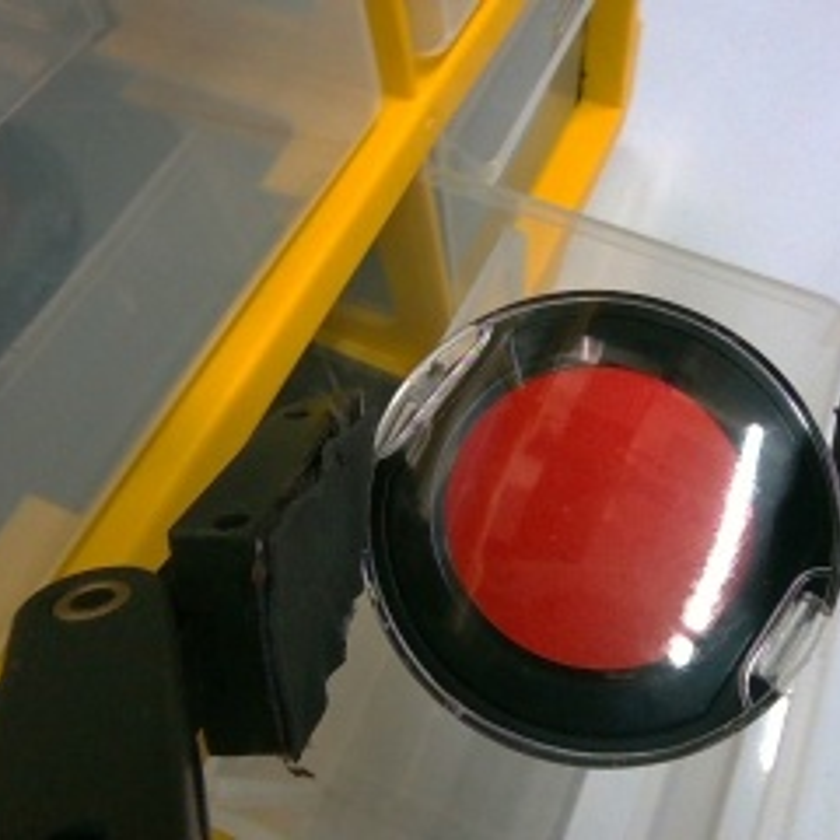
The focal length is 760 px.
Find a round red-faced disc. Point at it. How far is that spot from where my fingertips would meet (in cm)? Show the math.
Where the fingertips would meet: pixel (596, 434), depth: about 11.2 cm
Round red-faced disc: pixel (593, 470), depth: about 8.6 cm
Ahead = object depth - fingertip depth = 8.6 - 11.2 = -2.6 cm
Right of the fingertips: about -0.3 cm
Down from the fingertips: about 0.4 cm
Straight-line distance = sqrt(ahead^2 + right^2 + down^2) = sqrt((-2.6)^2 + (-0.3)^2 + 0.4^2) = 2.6 cm
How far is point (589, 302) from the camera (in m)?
0.093
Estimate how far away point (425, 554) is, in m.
0.083
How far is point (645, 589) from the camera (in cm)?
8.1
